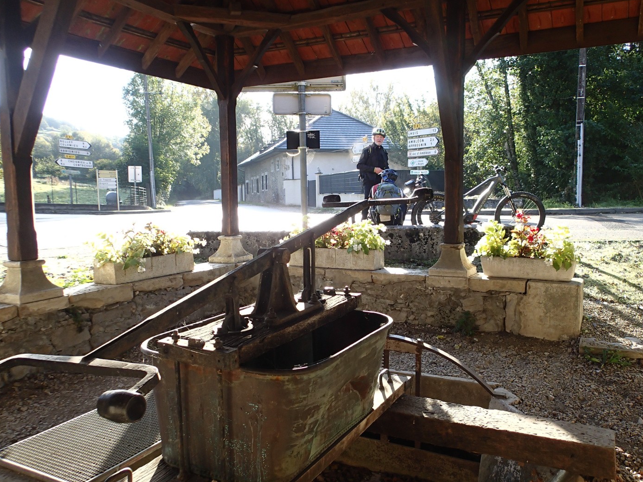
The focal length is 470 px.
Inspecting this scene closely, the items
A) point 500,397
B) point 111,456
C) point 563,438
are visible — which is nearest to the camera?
point 563,438

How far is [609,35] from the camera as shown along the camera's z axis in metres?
5.13

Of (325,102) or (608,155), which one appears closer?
(325,102)

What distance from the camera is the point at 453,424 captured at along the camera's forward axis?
241cm

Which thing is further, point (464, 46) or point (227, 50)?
point (227, 50)

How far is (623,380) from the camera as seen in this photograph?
142 inches

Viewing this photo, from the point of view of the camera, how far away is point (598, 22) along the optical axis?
16.9ft

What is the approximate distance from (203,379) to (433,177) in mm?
18663

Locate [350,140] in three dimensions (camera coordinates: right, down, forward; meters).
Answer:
(1.74, -5.92, 28.11)

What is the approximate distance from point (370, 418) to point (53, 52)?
3758mm

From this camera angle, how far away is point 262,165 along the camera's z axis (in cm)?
3700

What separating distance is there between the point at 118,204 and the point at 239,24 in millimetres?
20288

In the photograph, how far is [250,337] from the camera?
68.7 inches

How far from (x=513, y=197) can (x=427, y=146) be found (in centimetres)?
218

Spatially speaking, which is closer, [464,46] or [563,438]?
[563,438]

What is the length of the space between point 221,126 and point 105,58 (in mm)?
1537

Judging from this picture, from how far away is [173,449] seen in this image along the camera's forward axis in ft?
5.91

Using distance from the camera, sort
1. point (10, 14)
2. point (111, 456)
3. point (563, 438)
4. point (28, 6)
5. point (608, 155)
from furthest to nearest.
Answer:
point (608, 155)
point (28, 6)
point (10, 14)
point (111, 456)
point (563, 438)

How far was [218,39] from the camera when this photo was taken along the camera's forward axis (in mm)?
6126

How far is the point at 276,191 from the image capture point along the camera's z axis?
3307cm

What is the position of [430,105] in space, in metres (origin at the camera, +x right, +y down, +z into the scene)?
(6.58, -8.15, 28.63)

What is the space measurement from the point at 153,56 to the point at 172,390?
5.32m

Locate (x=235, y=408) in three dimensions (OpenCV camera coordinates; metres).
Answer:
(-0.30, 0.58, 1.63)
